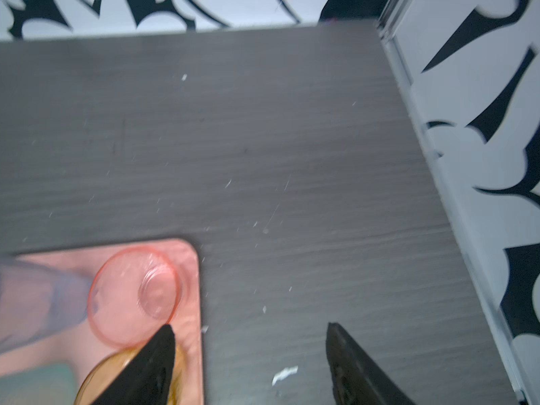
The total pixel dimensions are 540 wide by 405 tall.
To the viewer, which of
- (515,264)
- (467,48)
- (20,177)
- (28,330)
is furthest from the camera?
(467,48)

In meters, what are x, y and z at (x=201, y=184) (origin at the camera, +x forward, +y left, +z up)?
(0.337, 0.105, 0.026)

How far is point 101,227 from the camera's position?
0.303 m

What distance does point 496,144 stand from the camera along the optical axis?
1.195 ft

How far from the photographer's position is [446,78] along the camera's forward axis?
1.397 feet

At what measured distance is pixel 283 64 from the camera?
42.7cm

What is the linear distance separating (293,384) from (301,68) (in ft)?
1.529

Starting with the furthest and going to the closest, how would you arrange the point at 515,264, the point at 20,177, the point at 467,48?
1. the point at 467,48
2. the point at 515,264
3. the point at 20,177

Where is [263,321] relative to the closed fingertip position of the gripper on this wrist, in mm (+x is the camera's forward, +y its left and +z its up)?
(195, 1, -91)

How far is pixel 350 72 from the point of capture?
43.5cm

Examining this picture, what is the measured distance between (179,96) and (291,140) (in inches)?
8.21

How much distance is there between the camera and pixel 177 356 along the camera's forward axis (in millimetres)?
264

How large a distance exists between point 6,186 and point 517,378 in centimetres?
73.2

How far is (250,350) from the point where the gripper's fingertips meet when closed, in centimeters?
22.0

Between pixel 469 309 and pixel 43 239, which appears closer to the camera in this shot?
pixel 43 239

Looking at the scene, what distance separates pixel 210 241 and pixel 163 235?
2.64 inches

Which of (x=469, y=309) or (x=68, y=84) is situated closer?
(x=469, y=309)

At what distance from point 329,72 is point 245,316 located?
416 millimetres

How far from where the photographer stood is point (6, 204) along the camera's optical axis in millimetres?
299

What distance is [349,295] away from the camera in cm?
30.9

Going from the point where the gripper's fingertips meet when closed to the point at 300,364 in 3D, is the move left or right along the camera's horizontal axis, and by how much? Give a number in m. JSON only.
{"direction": "right", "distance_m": 0.044}

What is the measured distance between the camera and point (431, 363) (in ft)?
0.963

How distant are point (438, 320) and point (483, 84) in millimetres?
337

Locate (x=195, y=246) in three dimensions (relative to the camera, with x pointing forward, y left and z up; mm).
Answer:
(308, 104, -58)

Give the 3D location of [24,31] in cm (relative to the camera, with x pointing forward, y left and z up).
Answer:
(39.5, 46.4, 30.4)

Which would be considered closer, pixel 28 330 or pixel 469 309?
pixel 28 330

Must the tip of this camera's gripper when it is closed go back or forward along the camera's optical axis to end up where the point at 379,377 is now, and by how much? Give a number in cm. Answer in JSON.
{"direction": "back", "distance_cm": 2.9}
